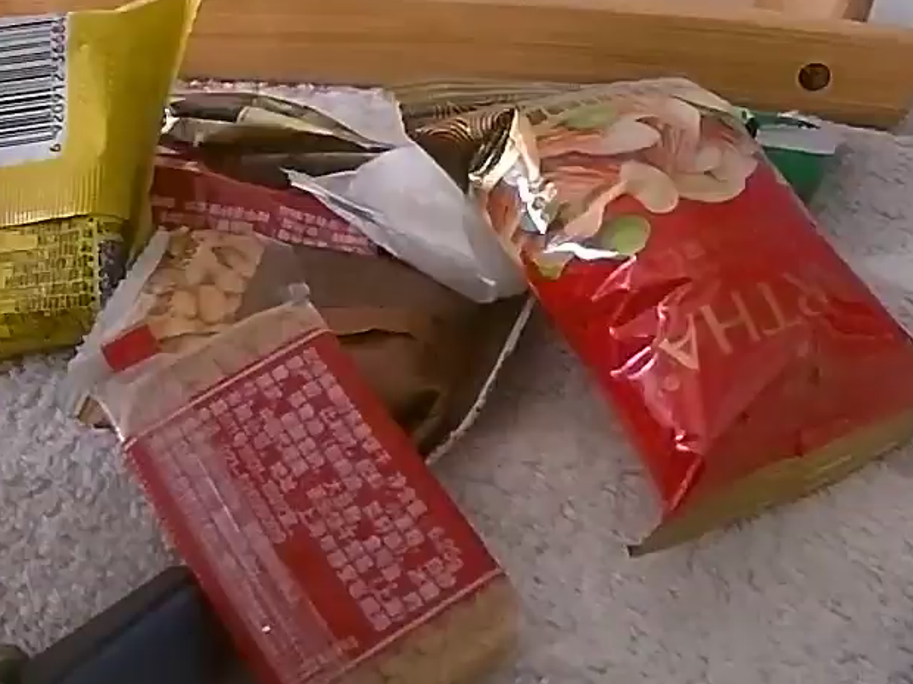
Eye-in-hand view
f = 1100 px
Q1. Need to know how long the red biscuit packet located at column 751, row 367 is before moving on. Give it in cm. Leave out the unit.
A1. 7.0

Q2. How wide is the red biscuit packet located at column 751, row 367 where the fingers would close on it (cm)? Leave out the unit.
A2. 4.3

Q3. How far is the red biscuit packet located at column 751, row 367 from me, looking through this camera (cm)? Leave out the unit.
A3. 15.3

